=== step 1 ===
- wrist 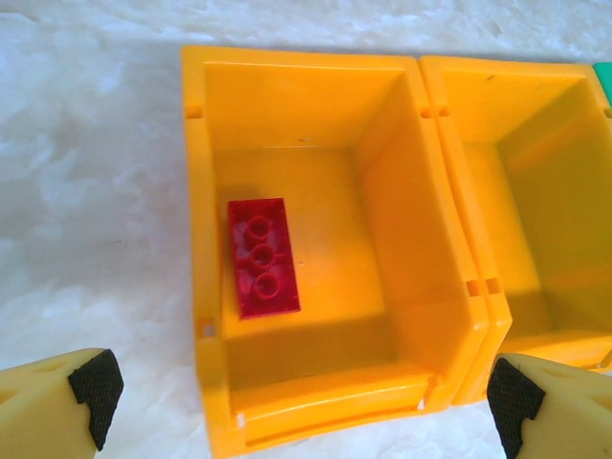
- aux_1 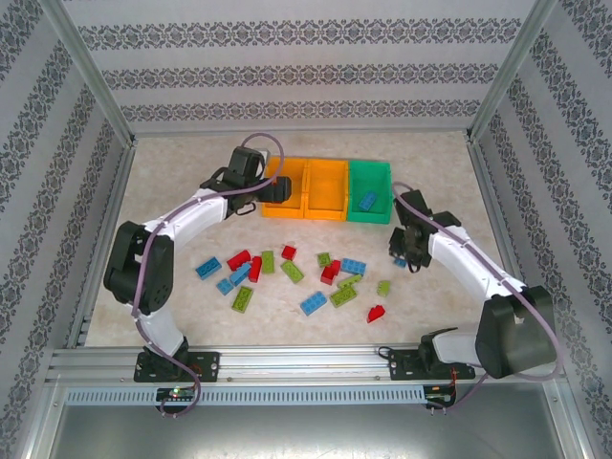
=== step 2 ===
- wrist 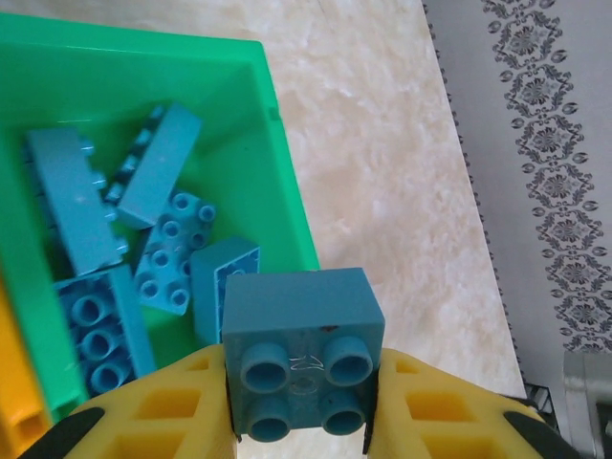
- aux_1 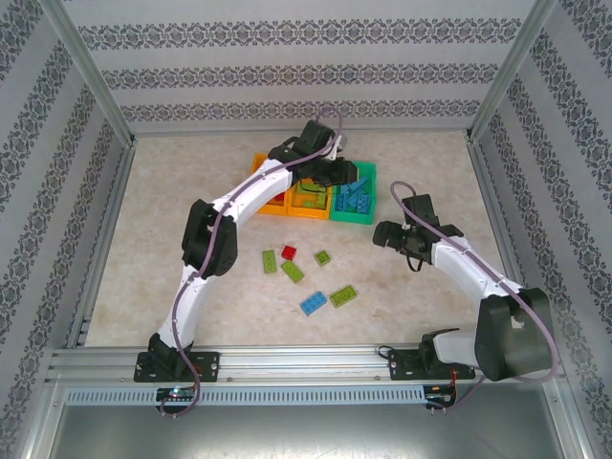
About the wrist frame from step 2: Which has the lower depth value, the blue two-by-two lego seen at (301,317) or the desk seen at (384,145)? blue two-by-two lego
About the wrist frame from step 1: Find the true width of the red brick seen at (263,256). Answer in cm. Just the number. 3.1
